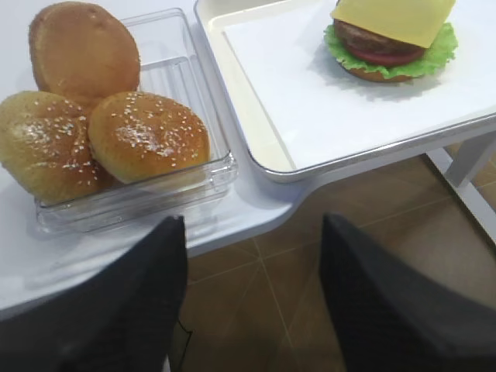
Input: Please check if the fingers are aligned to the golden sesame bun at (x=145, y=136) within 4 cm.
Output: No
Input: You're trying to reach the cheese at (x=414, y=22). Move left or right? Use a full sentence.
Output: From the hand's current position, the cheese at (x=414, y=22) is to the right.
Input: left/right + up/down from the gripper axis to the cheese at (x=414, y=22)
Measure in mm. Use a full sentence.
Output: The gripper should go 145 mm to the right and 66 mm up.
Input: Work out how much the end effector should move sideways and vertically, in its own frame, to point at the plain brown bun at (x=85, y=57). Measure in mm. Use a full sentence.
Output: The gripper should go 134 mm to the left and 40 mm up.
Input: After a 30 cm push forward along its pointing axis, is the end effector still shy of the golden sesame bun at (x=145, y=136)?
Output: No
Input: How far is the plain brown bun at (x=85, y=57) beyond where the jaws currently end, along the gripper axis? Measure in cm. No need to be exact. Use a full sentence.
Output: Along the tool axis, the plain brown bun at (x=85, y=57) sits beyond the tool tip by 23 cm.
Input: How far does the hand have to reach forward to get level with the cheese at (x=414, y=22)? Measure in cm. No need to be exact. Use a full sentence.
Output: In the gripper's forward direction, the gap from the tips to the cheese at (x=414, y=22) measures 25 cm.
